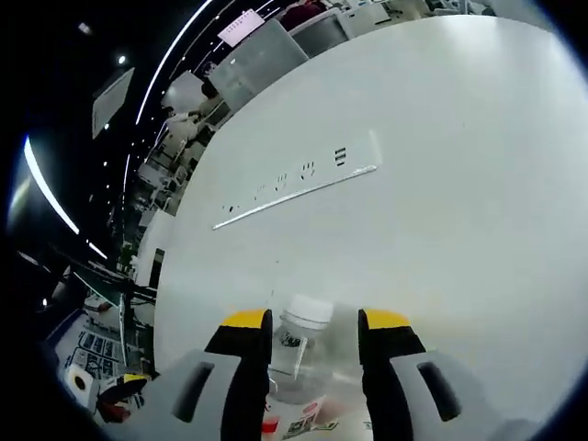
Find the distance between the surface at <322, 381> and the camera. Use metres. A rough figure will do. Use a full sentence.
Along the camera's viewing axis, the surface at <322, 381> is 0.12 metres out.

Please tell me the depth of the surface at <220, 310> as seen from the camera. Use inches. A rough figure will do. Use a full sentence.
Relative to the camera, the surface at <220, 310> sits at a depth of 9 inches.

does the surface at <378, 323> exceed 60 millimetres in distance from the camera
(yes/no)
yes

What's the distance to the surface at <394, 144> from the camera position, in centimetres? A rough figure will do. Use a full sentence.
Seen from the camera, the surface at <394, 144> lies at a depth of 17 centimetres.

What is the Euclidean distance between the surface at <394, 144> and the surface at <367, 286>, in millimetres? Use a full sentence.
Measured point to point, the surface at <394, 144> and the surface at <367, 286> are 140 millimetres apart.

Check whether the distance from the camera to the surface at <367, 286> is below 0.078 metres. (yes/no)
no

